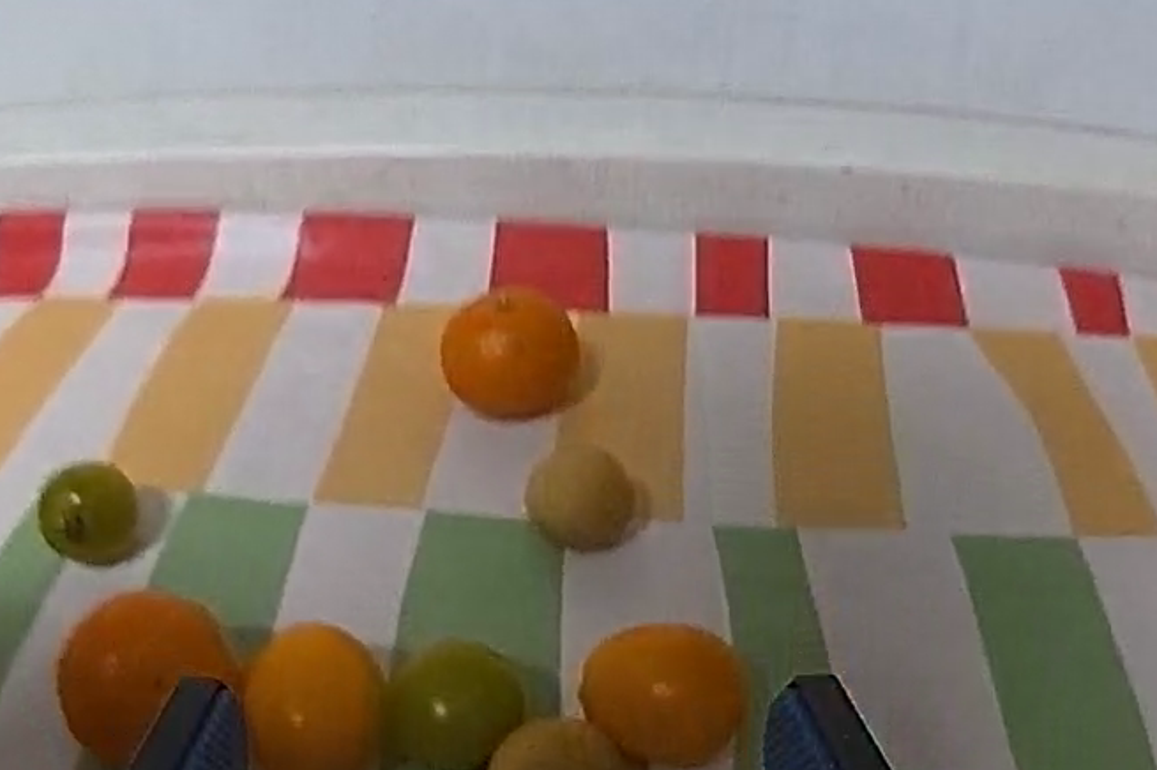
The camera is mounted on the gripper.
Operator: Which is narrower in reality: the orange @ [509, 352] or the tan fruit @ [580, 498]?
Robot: tan fruit
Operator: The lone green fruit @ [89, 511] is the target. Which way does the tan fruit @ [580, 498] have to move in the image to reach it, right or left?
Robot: left
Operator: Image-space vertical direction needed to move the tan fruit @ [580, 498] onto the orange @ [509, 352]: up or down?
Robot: up
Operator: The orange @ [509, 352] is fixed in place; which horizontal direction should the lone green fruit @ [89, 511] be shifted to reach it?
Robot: right
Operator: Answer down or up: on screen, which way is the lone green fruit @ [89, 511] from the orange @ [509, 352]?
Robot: down
